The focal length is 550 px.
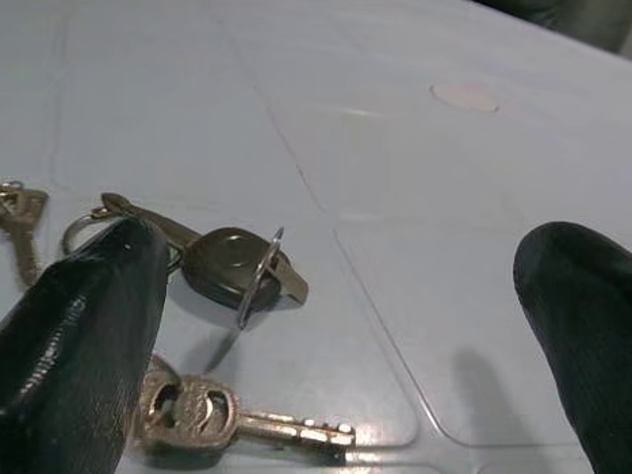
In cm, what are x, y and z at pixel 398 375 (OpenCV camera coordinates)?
(2.6, 4.4, 17.8)

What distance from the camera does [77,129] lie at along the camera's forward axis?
0.820ft

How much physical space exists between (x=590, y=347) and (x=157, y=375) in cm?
11.2

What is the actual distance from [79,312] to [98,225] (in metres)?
0.141

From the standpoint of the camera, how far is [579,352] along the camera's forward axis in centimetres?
8.4

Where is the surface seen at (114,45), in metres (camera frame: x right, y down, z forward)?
(-0.129, -0.123, 0.340)

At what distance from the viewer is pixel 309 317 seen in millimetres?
188

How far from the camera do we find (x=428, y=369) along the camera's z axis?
183 mm

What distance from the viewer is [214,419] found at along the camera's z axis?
0.146 m

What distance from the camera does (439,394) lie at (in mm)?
176

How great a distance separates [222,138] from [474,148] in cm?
16.0

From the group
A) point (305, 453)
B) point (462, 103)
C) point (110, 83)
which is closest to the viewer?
point (305, 453)

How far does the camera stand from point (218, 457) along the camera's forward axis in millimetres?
142

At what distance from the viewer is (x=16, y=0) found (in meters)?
0.364

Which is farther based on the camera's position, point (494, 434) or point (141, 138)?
point (141, 138)

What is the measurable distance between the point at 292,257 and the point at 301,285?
0.062 feet

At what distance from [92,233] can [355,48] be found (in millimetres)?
320

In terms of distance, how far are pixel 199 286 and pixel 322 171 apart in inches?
4.34

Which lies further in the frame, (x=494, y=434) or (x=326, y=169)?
(x=326, y=169)

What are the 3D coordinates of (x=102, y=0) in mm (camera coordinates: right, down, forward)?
(-163, -181, 403)

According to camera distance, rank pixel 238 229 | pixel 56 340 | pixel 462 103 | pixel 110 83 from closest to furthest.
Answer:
pixel 56 340
pixel 238 229
pixel 110 83
pixel 462 103

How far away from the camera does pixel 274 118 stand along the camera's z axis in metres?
0.308

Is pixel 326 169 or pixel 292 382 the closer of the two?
pixel 292 382
